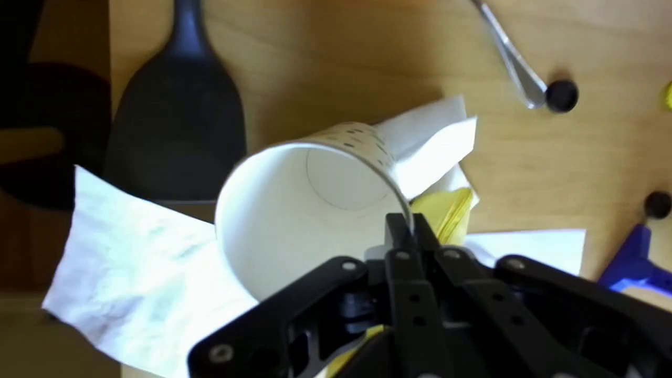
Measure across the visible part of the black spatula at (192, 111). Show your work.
True span ≈ 9.2 cm
Edge pixels: (132, 78), (245, 141)
Span in the image = √((245 - 132)² + (141 - 78)²) = 129 px
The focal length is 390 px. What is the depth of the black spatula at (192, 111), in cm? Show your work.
Distance from the camera = focal length · true span / span in the image = 390 · 9.2 / 129 = 27.8 cm
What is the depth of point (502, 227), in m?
0.38
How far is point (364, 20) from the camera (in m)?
0.31
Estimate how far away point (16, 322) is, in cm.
85.3
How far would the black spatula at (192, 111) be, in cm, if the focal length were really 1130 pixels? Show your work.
Distance from the camera = focal length · true span / span in the image = 1130 · 9.2 / 129 = 80.6 cm
